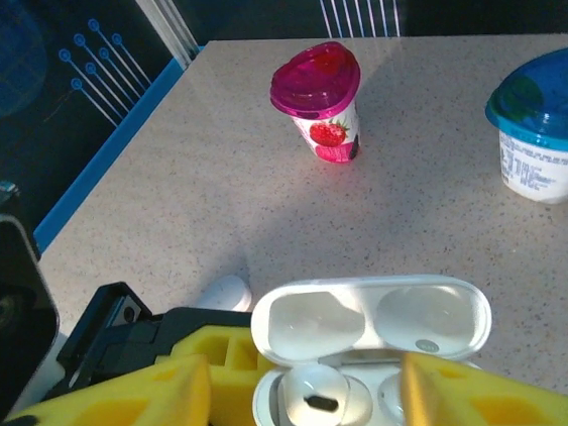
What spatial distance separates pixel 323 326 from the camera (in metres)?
0.10

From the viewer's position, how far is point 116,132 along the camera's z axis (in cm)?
71.9

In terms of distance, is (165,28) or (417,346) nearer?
(417,346)

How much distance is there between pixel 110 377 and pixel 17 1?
0.66 metres

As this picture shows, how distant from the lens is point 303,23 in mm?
638

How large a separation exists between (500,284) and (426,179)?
0.445 feet

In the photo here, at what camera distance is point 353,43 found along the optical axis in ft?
1.97

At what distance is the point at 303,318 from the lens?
0.10 m

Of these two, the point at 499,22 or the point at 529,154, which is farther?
the point at 499,22

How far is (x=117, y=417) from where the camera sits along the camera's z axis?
72mm

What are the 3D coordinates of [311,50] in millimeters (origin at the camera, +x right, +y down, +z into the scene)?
(29, -171, 421)

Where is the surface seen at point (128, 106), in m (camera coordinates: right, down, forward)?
(-0.286, -0.196, 0.744)

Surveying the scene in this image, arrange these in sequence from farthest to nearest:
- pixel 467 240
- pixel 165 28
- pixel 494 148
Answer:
pixel 165 28 > pixel 494 148 > pixel 467 240

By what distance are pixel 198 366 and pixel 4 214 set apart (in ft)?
0.20

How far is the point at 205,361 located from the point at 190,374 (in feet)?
0.04

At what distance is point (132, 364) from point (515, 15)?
0.57 meters

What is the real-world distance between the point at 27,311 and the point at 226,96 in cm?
57.4

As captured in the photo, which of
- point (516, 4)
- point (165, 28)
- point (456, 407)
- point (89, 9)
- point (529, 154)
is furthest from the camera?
point (165, 28)

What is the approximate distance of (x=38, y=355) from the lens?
111mm

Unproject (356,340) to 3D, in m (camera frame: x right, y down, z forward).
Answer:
(0.018, 0.032, 0.098)

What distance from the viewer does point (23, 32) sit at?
1.925ft

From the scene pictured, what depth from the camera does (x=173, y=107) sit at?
2.237ft

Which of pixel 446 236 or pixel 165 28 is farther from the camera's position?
pixel 165 28
